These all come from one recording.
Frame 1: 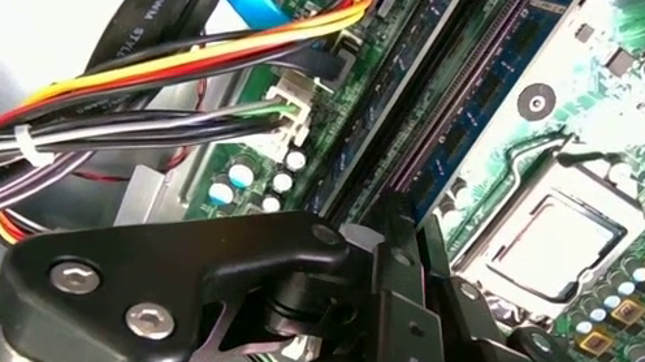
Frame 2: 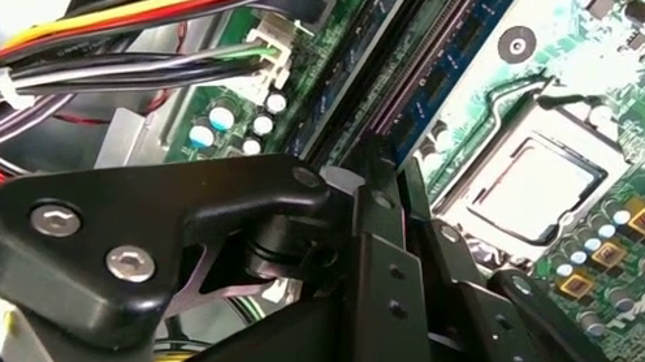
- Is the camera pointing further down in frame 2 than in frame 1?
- yes
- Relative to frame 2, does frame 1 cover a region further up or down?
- up
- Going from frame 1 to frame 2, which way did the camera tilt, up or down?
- down
